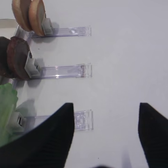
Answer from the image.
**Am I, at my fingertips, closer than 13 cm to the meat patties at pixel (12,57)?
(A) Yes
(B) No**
B

